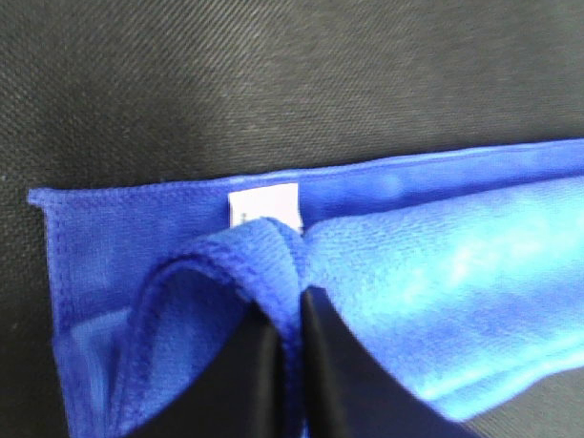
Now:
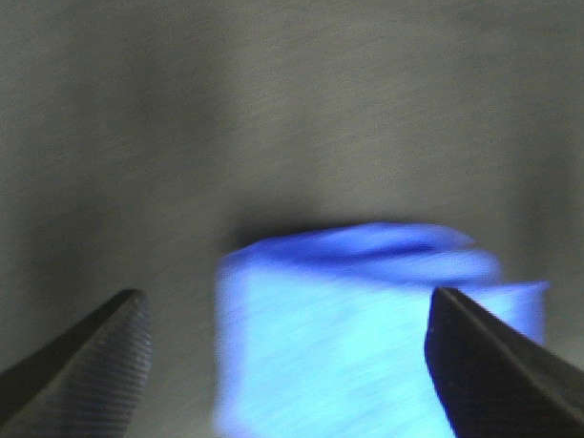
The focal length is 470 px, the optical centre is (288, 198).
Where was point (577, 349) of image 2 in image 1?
out of view
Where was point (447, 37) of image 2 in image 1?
out of view
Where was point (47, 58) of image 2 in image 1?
out of view
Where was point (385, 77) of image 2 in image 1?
out of view
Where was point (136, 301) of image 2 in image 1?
on the gripper
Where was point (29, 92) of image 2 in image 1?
out of view
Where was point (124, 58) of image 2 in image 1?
out of view
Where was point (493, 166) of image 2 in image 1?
out of view
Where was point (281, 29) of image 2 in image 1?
out of view
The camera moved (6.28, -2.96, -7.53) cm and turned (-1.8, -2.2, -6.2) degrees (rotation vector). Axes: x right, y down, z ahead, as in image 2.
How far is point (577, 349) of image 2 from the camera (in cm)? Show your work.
Match in image 1: out of view, so can't triangulate
Estimated depth ≈ 36.3 cm
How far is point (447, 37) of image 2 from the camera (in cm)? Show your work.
Match in image 1: out of view, so can't triangulate
Estimated depth ≈ 30.3 cm
